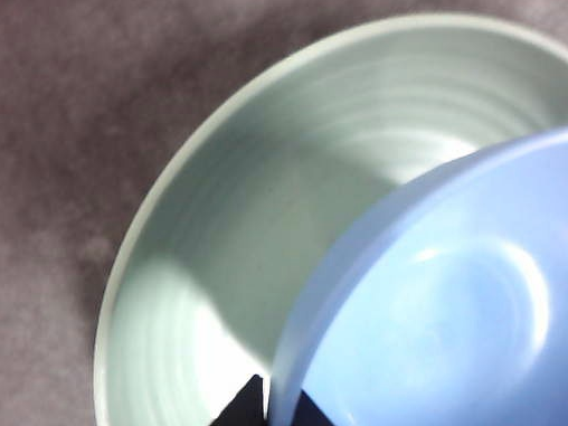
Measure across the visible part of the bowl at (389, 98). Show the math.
Physical size ≈ 14.9 cm
Opposite edges: (94, 364), (524, 28)
Size in pixels = √((524 − 94)² + (364 − 28)²) = 546 px
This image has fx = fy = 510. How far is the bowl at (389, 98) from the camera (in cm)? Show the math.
Distance from the camera = focal length × physical size ÷ size in pixels = 510 × 14.9 ÷ 546 = 13.9 cm
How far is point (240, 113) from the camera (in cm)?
13.1
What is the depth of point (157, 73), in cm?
14.2
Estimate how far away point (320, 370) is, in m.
0.15
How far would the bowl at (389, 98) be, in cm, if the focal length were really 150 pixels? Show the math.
Distance from the camera = focal length × physical size ÷ size in pixels = 150 × 14.9 ÷ 546 = 4.1 cm
